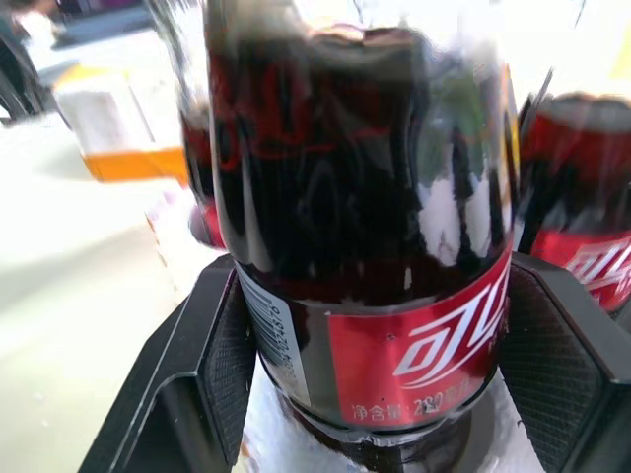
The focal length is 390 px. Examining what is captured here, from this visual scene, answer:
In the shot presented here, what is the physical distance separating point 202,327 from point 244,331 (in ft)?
0.041

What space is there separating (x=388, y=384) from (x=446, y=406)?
0.045 feet

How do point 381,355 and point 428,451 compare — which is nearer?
point 381,355

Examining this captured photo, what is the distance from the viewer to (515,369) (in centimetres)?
7.5

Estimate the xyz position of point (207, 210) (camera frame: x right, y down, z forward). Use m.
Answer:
(-0.040, -0.009, 0.153)

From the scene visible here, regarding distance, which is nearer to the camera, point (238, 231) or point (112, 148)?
point (238, 231)

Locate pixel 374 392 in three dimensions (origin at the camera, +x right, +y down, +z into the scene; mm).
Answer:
(10, 26, 63)

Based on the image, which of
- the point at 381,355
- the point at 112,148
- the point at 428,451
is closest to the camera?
the point at 381,355

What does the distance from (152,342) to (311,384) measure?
0.027 meters

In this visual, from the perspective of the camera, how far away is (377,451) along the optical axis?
7.9cm

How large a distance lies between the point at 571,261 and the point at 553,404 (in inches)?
2.72

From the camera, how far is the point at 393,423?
0.221ft

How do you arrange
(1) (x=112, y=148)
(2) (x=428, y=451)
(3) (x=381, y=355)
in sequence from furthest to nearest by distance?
(1) (x=112, y=148) → (2) (x=428, y=451) → (3) (x=381, y=355)

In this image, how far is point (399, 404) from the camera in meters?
0.065

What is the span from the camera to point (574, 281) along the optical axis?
69 mm

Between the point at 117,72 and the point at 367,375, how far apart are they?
1.225 ft

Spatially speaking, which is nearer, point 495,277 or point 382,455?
point 495,277

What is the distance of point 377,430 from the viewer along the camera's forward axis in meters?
0.069

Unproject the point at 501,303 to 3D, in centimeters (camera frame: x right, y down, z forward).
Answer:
(3.3, 1.2, 6.6)

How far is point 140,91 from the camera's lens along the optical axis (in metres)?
0.341

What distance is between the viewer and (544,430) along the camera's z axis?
0.066 meters

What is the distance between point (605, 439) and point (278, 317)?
2.06 inches

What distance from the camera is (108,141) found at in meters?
0.372
